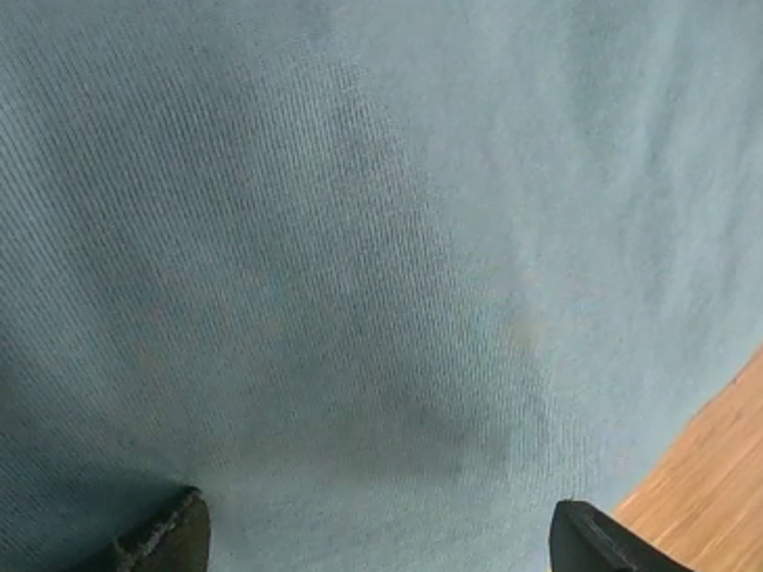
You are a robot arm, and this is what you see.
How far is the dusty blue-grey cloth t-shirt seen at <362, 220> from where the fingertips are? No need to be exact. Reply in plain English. Estimated at 5cm.
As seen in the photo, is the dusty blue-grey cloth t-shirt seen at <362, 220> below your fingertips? No.
